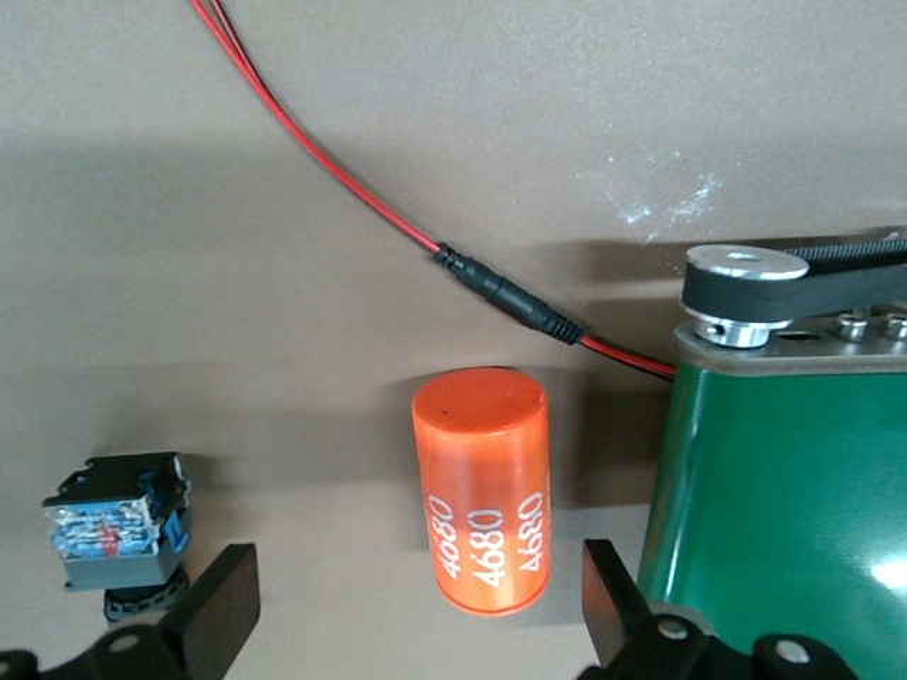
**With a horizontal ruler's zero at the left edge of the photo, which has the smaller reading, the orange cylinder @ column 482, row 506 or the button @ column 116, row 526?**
the button

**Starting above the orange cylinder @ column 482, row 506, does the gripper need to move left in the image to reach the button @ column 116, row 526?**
yes

